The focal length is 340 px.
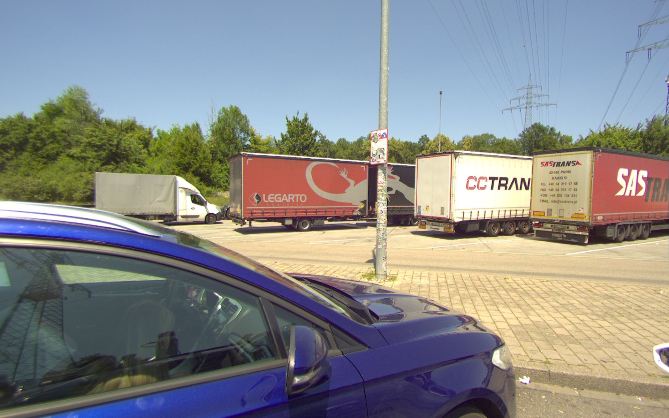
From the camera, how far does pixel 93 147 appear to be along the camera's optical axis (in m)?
37.3

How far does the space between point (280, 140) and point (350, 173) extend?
27.0 m

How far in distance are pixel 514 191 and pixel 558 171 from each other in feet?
10.1

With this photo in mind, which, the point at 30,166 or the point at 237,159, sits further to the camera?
the point at 30,166

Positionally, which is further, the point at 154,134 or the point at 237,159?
the point at 154,134

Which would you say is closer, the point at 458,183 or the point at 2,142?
the point at 458,183

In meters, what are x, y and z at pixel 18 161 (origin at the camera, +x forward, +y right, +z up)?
(37.01, -33.79, 4.90)

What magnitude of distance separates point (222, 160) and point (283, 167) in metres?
25.3

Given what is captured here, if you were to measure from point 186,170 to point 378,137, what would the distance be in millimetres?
34285

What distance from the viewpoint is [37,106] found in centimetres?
5134

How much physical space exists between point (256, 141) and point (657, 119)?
44.2 meters

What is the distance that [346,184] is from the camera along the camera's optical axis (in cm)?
2048

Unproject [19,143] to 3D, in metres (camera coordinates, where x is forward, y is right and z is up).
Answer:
(38.07, -34.69, 6.94)

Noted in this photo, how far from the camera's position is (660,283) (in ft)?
22.6

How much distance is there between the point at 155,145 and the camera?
44.2 meters

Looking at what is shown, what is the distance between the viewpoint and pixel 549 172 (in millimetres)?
15528

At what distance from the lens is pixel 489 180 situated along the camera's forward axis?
1714 centimetres

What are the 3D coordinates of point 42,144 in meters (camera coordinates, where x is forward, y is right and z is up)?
(38.68, -32.73, 6.93)

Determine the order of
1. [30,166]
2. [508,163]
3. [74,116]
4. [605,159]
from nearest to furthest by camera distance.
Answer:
[605,159] < [508,163] < [30,166] < [74,116]

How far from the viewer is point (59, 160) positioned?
116 ft

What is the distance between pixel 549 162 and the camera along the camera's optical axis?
15.5 m

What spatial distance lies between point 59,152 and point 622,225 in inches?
2065

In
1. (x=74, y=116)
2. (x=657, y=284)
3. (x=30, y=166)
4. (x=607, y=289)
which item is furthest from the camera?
(x=74, y=116)
